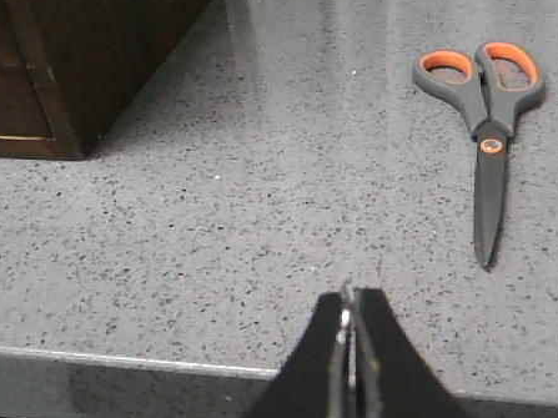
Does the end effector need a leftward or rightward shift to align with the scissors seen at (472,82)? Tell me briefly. That's right.
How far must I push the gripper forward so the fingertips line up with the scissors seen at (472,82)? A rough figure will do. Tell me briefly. Something like 264 millimetres.
